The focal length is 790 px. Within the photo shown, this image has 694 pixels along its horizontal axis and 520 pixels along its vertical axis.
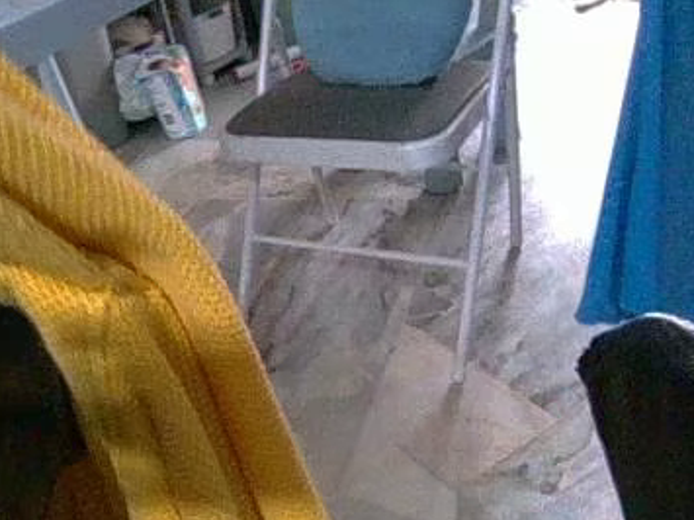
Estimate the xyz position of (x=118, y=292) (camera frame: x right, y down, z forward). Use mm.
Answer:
(-23, 3, 78)

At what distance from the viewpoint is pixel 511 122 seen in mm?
1267

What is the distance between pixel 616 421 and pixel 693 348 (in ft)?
0.044

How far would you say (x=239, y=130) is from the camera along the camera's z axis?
117.7 centimetres

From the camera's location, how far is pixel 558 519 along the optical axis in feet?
3.198

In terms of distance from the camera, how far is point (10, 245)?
0.070 meters

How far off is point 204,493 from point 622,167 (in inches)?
33.24

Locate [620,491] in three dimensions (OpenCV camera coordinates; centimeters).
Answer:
(3.2, 2.8, 9.6)

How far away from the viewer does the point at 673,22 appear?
0.812 meters

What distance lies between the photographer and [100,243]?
0.263ft

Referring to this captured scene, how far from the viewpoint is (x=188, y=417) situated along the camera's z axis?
0.278ft

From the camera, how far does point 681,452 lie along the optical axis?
8.2cm

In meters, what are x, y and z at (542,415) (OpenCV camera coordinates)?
(0.265, 0.215, 1.107)

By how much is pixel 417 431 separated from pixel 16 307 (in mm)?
1069

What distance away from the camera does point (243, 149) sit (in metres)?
1.169

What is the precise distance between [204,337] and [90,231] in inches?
0.73

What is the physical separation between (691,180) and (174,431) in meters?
0.885
